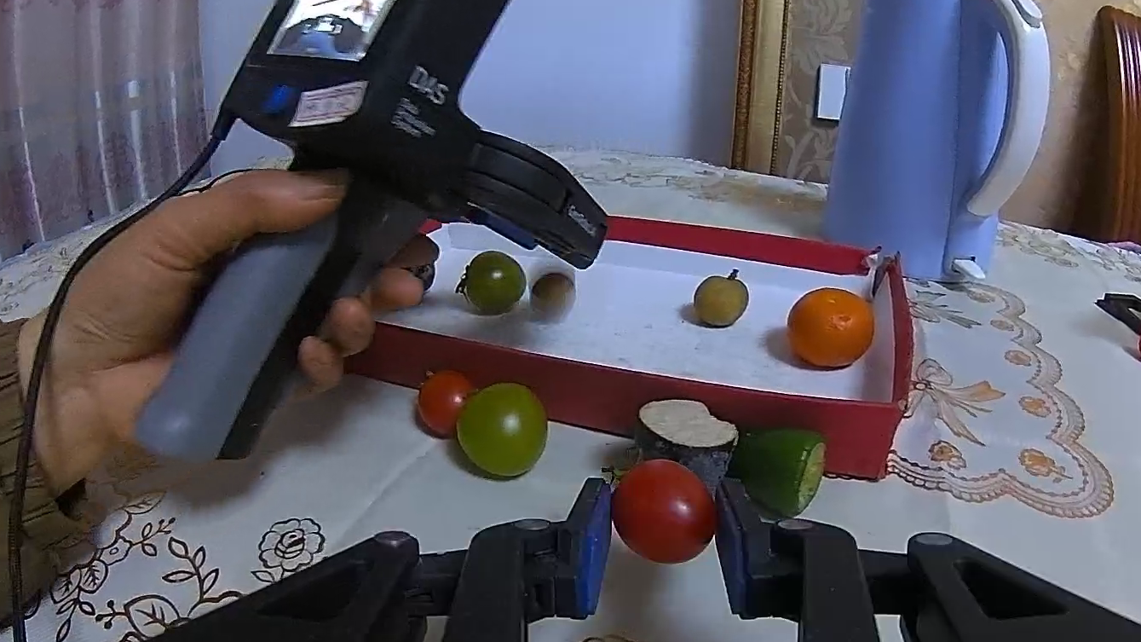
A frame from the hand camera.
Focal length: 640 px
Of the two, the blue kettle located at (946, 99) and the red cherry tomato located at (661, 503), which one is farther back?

blue kettle

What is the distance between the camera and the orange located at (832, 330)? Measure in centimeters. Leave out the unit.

30.8

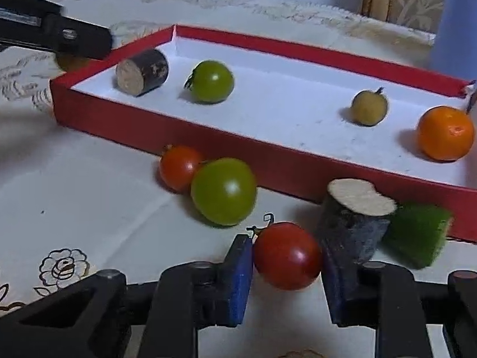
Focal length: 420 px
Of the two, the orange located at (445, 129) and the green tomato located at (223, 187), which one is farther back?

orange

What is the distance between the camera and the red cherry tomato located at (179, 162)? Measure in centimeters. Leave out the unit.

23.3

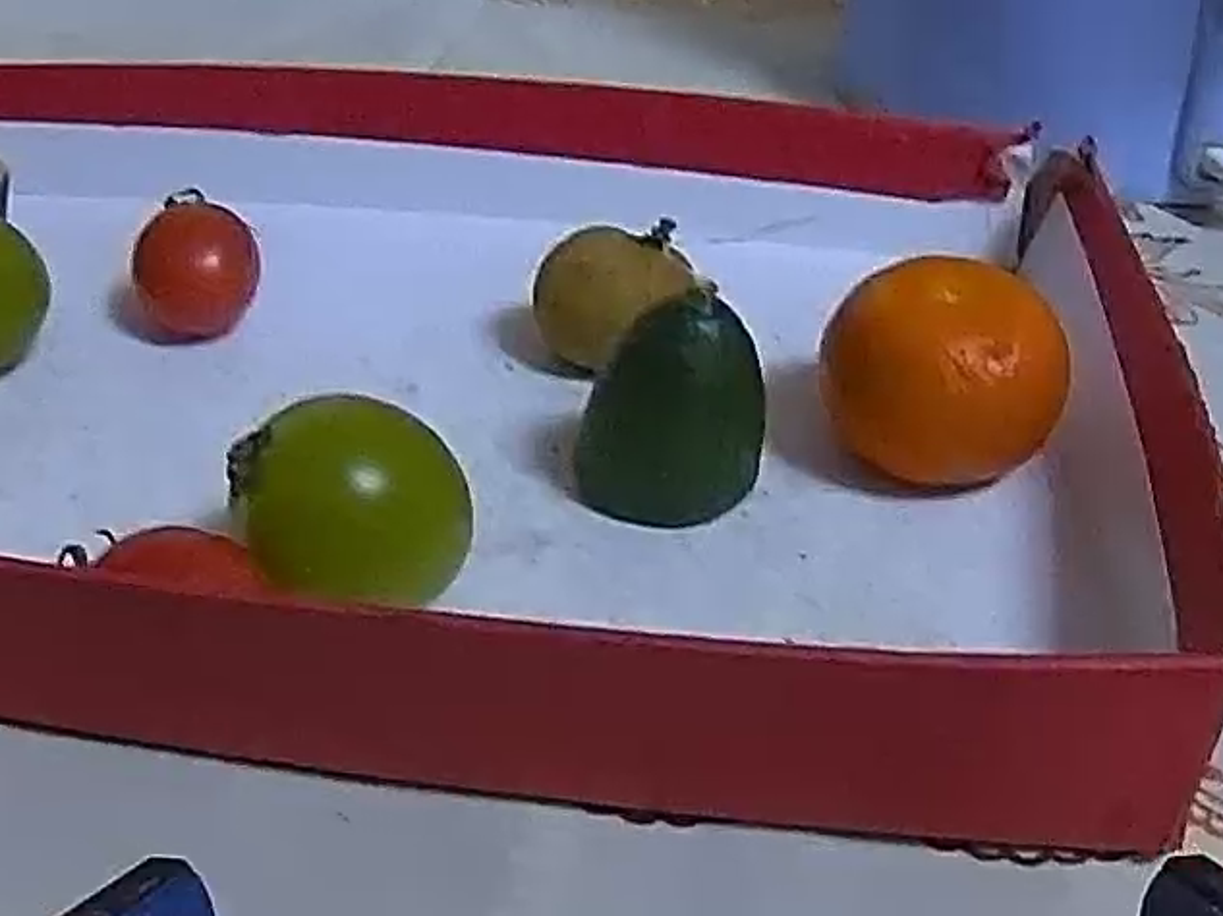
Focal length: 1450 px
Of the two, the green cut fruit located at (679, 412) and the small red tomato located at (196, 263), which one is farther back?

small red tomato

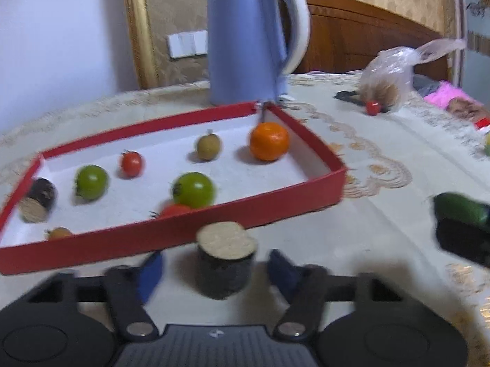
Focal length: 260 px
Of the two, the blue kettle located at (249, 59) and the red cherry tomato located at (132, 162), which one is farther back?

blue kettle

